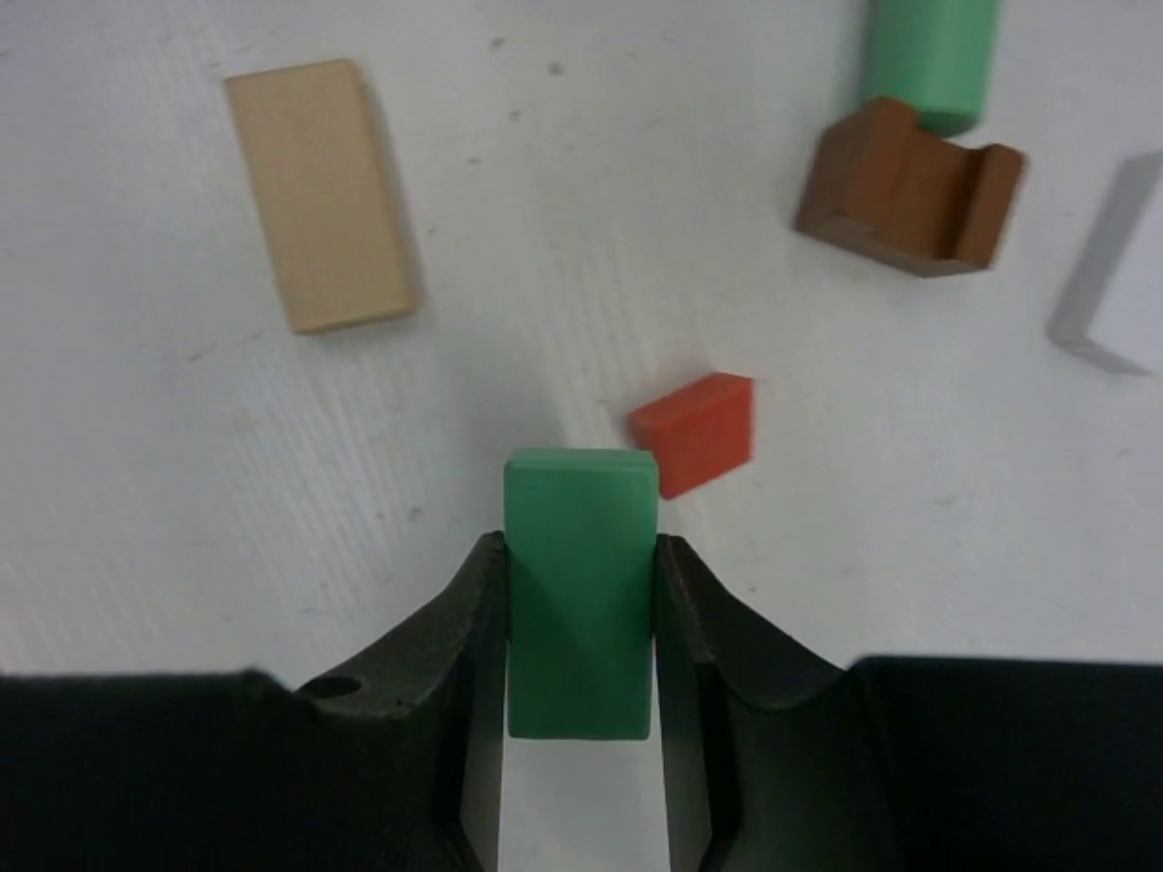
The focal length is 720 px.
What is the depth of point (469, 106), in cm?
18.2
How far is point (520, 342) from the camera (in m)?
0.19
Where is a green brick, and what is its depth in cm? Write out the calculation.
Location: (578, 507)
Endpoints: (581, 451), (581, 738)
Span in pixels = 738 − 451 = 287 px
Physical span ≈ 5.6 cm
Distance = focal length × physical span / span in pixels = 720 × 5.6 / 287 = 14.0 cm
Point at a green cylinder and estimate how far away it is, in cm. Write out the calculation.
Location: (931, 46)
Endpoints: (867, 56), (988, 70)
Span in pixels = √((988 − 867)² + (70 − 56)²) = 122 px
Physical span ≈ 2.9 cm
Distance = focal length × physical span / span in pixels = 720 × 2.9 / 122 = 17.1 cm
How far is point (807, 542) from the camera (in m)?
0.21
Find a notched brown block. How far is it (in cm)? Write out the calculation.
Location: (914, 200)
Endpoints: (816, 154), (1004, 223)
Span in pixels = √((1004 − 816)² + (223 − 154)²) = 200 px
Physical span ≈ 5.1 cm
Distance = focal length × physical span / span in pixels = 720 × 5.1 / 200 = 18.4 cm
